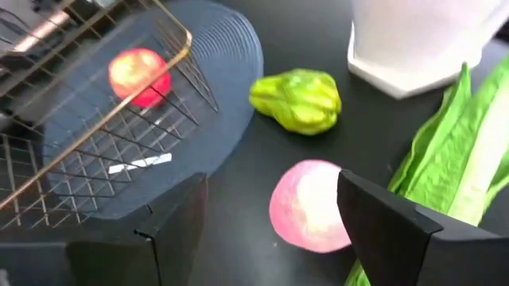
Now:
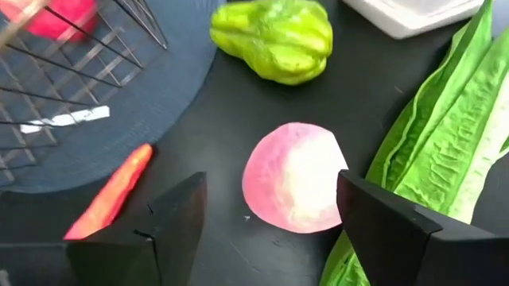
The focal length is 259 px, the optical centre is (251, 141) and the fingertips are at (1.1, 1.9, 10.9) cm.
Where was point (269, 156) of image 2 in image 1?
[288, 184]
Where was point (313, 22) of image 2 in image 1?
[322, 87]
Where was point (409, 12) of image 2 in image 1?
[403, 78]
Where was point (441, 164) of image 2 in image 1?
[434, 193]
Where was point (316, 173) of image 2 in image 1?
[324, 195]
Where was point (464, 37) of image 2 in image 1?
[451, 95]
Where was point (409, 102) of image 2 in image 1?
[411, 146]
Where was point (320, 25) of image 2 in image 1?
[327, 89]
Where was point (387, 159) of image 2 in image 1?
[392, 190]
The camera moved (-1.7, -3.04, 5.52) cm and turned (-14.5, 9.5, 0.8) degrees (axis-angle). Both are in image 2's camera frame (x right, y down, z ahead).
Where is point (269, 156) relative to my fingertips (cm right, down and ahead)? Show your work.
In image 1: (288, 184)
Lens distortion: small
Without the rotation = (288, 184) rotated by (14.5, -9.5, -0.8) degrees = (245, 118)
Parallax in y = 118 - 156 = -38 px
Pixels from centre = 118 - 141 = -23 px
Depth = (focal length * move down - pixels from centre * move ahead) / parallax = (259 * (-3.04) - (-23) * 5.52) / (-38) = (-787.36 - (-126.96)) / (-38) = -660.4 / (-38) = 17.4 cm
Right of the camera = (x - centre x) * depth / focal length = (269 - 251) * 17.4 / 259 = 1.2 cm
Down from the camera = (y - centre y) * depth / focal length = (156 - 141) * 17.4 / 259 = 1.0 cm
From the fingertips = (right, down, depth) - fingertips = (1.2, 1.0, 17.4) - (1.1, 1.9, 10.9) = (0.1, -0.9, 6.5) cm
Between the fingers? no
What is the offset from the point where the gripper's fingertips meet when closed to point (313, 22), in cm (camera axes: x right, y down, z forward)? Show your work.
In image 1: (322, 87)
Lens distortion: small
Without the rotation = (322, 87) rotated by (14.5, -9.5, -0.8) degrees = (280, 15)
Parallax in x = 280 - 313 = -33 px
Pixels from centre = 280 - 251 = 29 px
Depth = (focal length * move right - pixels from centre * move ahead) / parallax = (259 * (-1.7) - 29 * 5.52) / (-33) = (-440.3 - 160.08) / (-33) = -600.38 / (-33) = 18.2 cm
Right of the camera = (x - centre x) * depth / focal length = (313 - 251) * 18.2 / 259 = 4.4 cm
Down from the camera = (y - centre y) * depth / focal length = (22 - 141) * 18.2 / 259 = -8.4 cm
From the fingertips = (right, down, depth) - fingertips = (4.4, -8.4, 18.2) - (1.1, 1.9, 10.9) = (3.3, -10.3, 7.3) cm
Between the fingers? no
